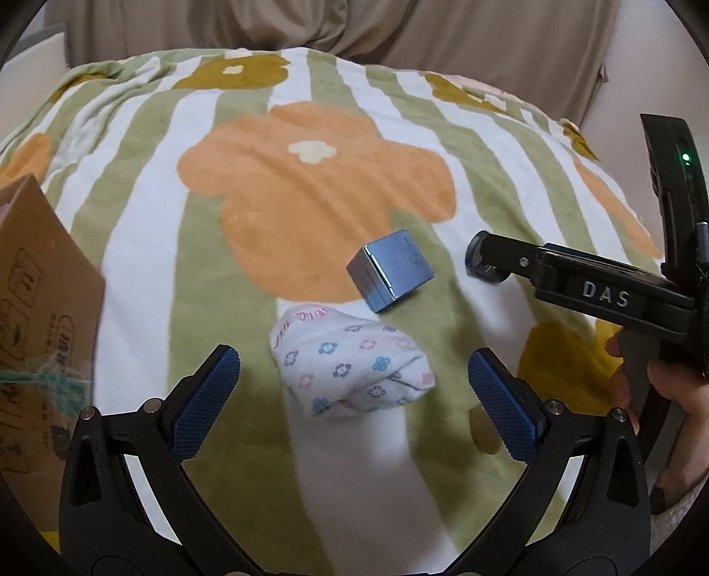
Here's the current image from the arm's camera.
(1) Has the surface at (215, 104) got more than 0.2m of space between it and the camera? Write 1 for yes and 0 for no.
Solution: 1
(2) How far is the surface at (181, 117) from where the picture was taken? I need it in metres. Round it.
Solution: About 0.27m.
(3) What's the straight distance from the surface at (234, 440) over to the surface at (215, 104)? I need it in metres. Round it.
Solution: About 0.38m.
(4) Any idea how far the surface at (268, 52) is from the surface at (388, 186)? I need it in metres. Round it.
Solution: About 0.60m.
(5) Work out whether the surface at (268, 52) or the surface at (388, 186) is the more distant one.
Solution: The surface at (268, 52).
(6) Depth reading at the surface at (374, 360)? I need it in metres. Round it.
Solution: About 0.11m.
